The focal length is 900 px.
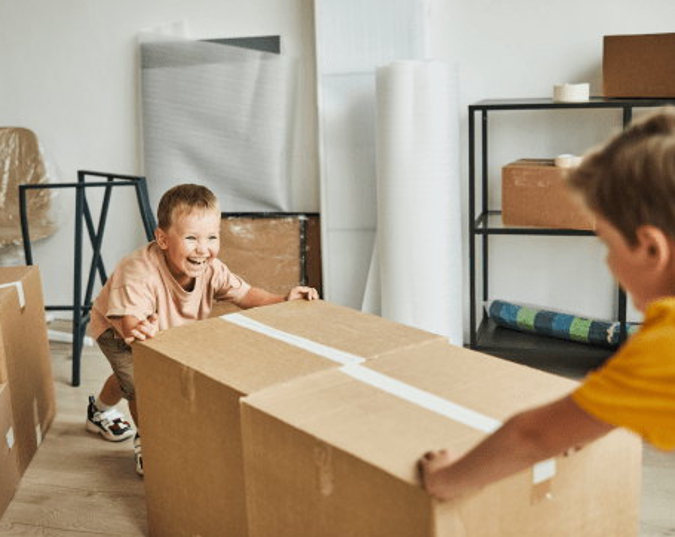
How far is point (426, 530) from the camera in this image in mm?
1094

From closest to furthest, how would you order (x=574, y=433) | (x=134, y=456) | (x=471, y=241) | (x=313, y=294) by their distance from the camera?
(x=574, y=433), (x=313, y=294), (x=134, y=456), (x=471, y=241)

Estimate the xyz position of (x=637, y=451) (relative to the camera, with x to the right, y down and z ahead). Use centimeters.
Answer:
(44, 27, 133)

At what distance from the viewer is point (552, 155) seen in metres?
3.27

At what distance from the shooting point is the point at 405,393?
139cm

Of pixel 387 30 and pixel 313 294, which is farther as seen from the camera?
pixel 387 30

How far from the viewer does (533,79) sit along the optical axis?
325cm

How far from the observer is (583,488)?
127 cm

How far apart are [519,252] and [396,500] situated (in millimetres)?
2359

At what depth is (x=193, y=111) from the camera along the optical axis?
11.7 feet

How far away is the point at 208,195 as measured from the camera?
216cm

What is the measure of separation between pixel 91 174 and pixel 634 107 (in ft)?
6.26

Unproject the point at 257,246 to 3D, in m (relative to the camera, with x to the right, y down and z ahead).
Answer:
(-0.31, -0.08, 3.55)

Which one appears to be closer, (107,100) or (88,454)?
(88,454)

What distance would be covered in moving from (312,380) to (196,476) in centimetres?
36

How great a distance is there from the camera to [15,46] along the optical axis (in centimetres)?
375

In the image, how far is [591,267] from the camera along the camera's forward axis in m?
3.30

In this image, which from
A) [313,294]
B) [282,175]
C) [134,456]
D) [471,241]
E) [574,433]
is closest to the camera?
[574,433]

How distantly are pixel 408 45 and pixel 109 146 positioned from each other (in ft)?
4.35

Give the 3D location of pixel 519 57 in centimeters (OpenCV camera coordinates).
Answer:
(66, -76, 325)

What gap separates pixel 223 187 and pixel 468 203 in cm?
98

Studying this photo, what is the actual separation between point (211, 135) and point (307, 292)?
1.72 metres

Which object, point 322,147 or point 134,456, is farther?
point 322,147
